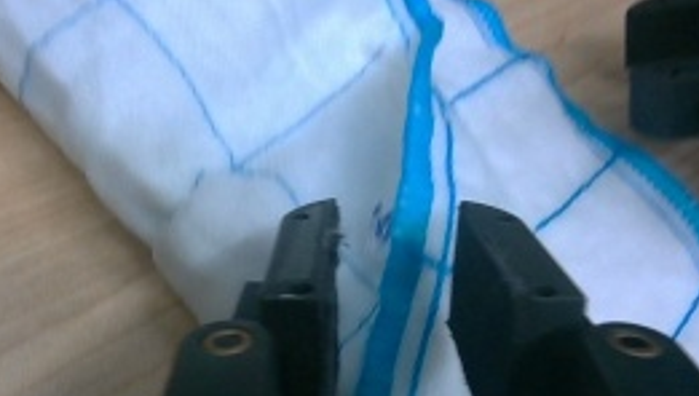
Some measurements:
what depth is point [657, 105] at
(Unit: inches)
6.8 in.
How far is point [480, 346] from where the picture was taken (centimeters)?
8.2 cm.
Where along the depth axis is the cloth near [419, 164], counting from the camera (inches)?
4.8 in.
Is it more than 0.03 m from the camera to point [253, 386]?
Yes.
